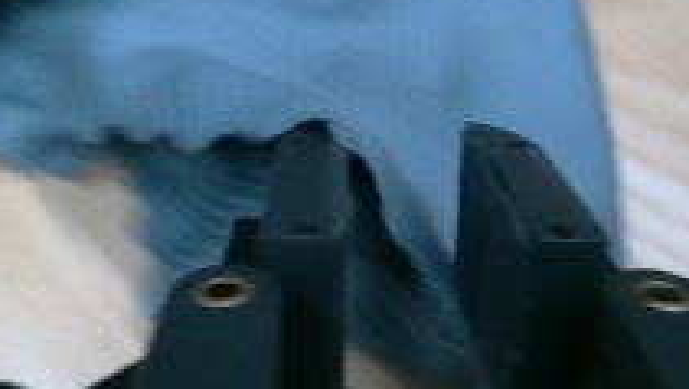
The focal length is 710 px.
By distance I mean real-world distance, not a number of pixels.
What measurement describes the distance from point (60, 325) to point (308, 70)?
0.066 m

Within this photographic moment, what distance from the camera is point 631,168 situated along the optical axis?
0.144 m

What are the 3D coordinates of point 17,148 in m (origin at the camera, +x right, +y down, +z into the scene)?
(-0.066, -0.009, 0.144)

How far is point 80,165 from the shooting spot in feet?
0.466

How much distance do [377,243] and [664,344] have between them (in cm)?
5.5

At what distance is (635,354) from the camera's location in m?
0.063

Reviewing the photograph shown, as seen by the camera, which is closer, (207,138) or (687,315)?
(687,315)

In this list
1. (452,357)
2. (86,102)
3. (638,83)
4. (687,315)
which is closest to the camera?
(687,315)

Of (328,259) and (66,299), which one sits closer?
(328,259)

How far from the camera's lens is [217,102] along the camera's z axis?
4.83 inches

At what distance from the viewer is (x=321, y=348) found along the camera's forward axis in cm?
7.2

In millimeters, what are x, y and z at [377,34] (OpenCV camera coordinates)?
(6, -31, 137)

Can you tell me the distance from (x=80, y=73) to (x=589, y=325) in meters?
0.105

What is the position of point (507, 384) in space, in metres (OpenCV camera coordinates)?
(0.018, 0.021, 0.079)

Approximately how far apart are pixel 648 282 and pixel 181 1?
0.366ft

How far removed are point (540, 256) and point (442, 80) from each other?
6.3cm

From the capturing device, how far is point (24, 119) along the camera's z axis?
143 mm

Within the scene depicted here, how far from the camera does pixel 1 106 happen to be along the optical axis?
0.478 feet

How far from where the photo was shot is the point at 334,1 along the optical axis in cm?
14.3

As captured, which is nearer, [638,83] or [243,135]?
[243,135]

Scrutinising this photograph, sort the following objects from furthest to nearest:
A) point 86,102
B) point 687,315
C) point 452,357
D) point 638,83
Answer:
point 638,83 → point 86,102 → point 452,357 → point 687,315

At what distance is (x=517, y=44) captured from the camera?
0.139m
